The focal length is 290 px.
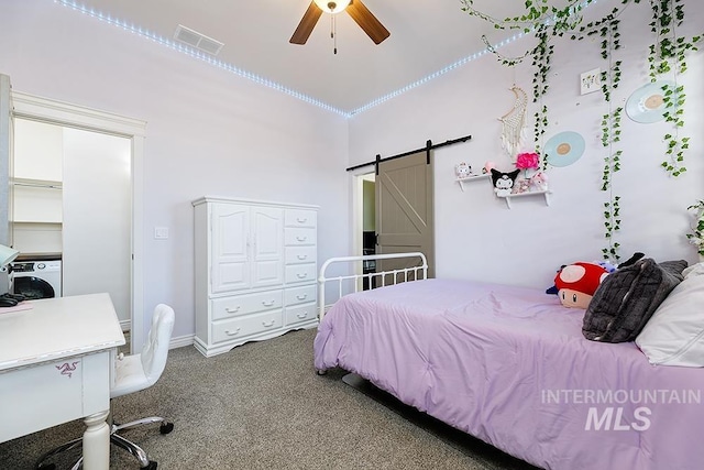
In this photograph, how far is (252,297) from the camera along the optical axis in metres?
2.89

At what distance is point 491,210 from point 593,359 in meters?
1.94

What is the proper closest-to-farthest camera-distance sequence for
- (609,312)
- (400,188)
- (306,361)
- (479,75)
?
(609,312) → (306,361) → (479,75) → (400,188)

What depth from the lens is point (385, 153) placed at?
12.6 feet

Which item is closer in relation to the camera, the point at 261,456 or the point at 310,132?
the point at 261,456

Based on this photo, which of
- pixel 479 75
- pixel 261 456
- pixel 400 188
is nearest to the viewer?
pixel 261 456

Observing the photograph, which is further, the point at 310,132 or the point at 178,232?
the point at 310,132

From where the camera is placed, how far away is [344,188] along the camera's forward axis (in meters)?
4.38

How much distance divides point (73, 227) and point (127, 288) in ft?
2.81

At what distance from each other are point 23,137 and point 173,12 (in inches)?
97.2

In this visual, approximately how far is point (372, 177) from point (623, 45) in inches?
120

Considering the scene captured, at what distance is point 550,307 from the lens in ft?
5.62

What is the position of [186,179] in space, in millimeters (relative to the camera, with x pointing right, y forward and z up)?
(-1680, 2902, 558)

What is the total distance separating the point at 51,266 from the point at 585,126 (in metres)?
5.11

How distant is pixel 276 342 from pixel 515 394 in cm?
225

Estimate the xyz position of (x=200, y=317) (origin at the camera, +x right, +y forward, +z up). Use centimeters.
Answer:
(-147, 278, -80)

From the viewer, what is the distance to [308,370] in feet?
7.56

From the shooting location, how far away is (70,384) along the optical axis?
961 mm

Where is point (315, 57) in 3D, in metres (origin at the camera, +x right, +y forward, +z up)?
(-0.39, 3.01, 1.87)

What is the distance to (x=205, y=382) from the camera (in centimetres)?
213

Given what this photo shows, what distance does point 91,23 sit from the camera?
241cm

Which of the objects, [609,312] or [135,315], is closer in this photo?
[609,312]

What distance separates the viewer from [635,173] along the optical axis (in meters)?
2.07
